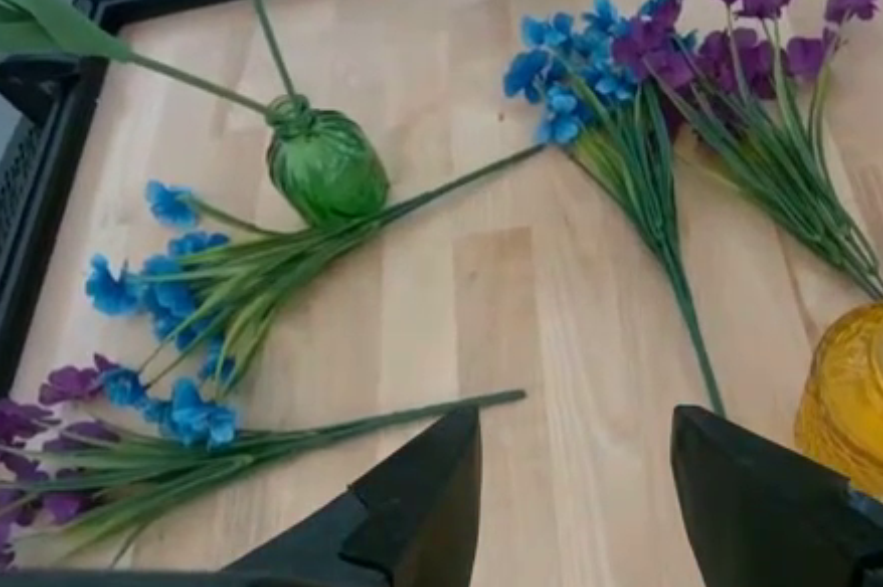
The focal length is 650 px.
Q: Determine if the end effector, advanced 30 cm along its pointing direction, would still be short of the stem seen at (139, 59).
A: Nope.
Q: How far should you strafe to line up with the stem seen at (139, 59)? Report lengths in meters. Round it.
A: 0.18 m to the left.
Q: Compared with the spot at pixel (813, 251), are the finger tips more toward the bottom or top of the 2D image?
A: Bottom.
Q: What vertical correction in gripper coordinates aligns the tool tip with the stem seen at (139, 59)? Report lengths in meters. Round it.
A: 0.07 m up.
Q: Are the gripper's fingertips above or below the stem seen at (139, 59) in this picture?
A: Below.
